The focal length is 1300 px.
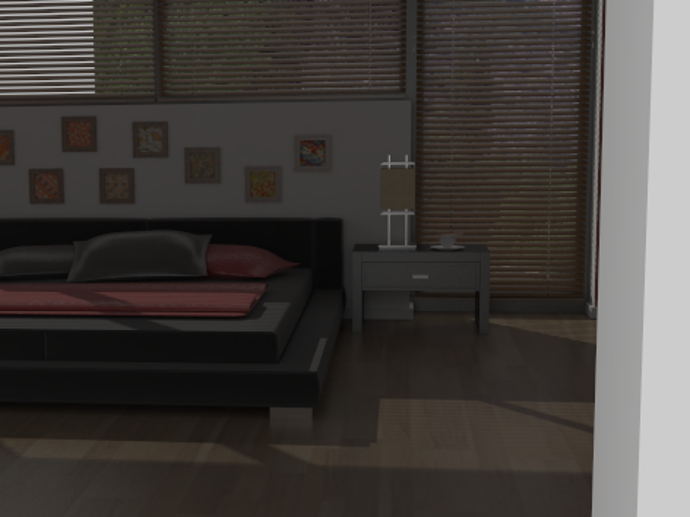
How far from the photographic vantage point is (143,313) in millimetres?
5294

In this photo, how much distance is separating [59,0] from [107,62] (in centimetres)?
46

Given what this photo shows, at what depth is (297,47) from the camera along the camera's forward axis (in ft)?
24.3

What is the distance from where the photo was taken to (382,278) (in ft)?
22.3

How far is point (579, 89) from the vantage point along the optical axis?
7.42m

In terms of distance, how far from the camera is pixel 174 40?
7.41 metres

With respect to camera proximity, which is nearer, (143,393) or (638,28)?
(638,28)

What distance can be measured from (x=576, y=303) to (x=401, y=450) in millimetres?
3303

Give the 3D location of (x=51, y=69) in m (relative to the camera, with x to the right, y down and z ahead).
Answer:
(-1.72, -1.12, 7.52)

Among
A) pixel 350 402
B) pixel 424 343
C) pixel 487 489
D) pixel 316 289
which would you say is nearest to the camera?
pixel 487 489

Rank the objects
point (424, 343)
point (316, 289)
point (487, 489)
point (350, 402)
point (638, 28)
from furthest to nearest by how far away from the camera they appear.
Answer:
point (316, 289), point (424, 343), point (350, 402), point (487, 489), point (638, 28)

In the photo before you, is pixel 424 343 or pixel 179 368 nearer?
pixel 179 368

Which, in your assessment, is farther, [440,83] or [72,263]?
[440,83]

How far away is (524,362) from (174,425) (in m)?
1.92

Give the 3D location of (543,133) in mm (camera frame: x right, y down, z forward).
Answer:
(1087, -691, 7389)

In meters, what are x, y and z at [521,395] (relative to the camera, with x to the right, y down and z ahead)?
(0.70, 0.55, 5.34)

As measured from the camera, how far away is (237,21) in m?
7.45

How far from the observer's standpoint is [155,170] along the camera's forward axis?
7225mm

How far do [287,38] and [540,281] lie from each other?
6.52ft

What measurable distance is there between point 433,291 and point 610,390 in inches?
257

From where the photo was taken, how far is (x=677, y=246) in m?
0.88

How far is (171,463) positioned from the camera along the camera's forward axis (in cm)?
422

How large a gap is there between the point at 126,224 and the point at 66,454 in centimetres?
290
